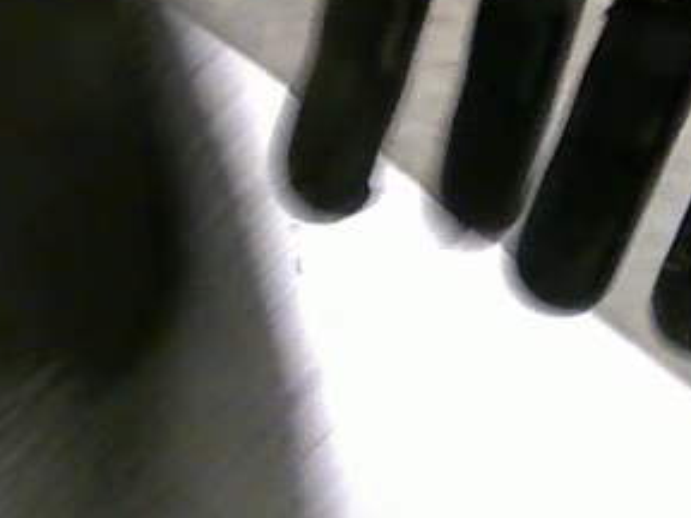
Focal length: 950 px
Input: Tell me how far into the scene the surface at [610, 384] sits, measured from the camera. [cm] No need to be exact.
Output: That's 50 centimeters.
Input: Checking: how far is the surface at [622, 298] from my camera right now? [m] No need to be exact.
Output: The camera is 0.56 meters from the surface at [622, 298].
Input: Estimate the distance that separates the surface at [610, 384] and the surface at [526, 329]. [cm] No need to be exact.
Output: Around 5 centimeters, point to point.
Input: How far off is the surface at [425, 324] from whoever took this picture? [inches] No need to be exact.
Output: That's 18 inches.
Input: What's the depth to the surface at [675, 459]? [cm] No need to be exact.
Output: Its depth is about 47 centimeters.
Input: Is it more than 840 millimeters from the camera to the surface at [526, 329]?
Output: no
